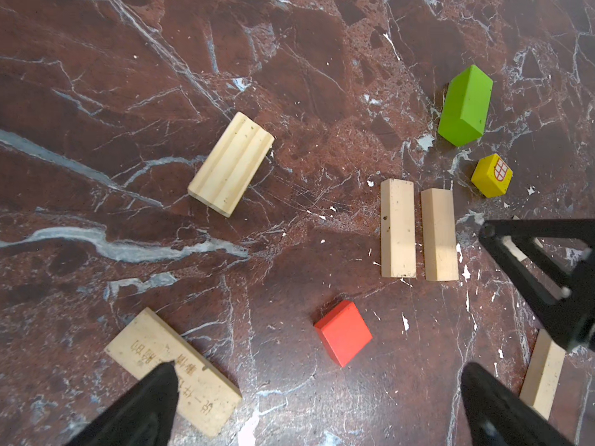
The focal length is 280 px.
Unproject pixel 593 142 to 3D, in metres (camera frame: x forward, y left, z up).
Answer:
(0.361, -0.421, 0.107)

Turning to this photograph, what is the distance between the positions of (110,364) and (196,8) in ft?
0.733

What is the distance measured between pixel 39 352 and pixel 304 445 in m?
0.163

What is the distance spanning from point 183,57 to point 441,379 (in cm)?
31.0

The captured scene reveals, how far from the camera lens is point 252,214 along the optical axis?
202mm

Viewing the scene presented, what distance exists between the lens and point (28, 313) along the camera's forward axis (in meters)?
0.160

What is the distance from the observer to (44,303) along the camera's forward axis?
6.40 inches

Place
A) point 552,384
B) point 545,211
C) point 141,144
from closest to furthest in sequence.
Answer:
point 141,144, point 552,384, point 545,211

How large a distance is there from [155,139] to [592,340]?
10.76 inches

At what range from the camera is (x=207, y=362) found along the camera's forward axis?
178mm

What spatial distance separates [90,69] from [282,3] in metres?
0.146

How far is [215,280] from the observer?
0.621 feet

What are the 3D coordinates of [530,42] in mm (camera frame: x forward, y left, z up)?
(339, -305, 220)

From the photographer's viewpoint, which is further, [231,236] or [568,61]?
[568,61]

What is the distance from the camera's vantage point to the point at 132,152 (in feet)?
0.604

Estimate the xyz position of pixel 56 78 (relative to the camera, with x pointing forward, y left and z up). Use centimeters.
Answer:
(17.7, 13.9, 7.9)

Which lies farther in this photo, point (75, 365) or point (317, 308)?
point (317, 308)

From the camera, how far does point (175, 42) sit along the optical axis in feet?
0.656

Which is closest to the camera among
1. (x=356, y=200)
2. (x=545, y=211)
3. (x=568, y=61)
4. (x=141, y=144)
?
(x=141, y=144)

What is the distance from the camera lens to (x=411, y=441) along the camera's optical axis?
21.8 cm

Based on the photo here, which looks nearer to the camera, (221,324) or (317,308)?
(221,324)

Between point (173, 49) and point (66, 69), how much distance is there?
0.202 feet

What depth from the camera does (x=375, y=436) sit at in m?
0.210
